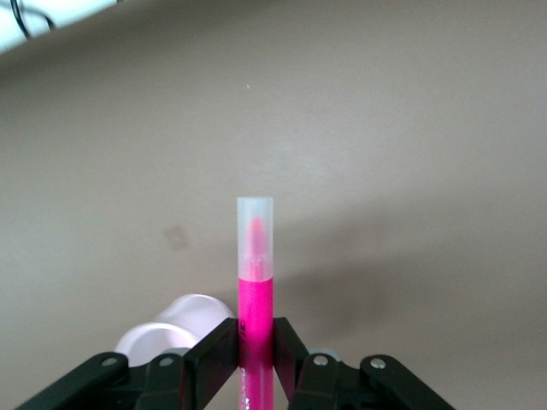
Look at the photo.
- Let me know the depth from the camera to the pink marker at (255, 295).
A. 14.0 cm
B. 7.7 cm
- A
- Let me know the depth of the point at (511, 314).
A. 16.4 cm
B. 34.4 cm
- B
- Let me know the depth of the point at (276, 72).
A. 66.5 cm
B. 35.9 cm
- B
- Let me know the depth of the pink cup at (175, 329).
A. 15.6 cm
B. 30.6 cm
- B
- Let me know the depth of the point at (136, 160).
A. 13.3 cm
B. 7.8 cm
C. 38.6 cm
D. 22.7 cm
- C
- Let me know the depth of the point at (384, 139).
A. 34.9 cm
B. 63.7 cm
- A
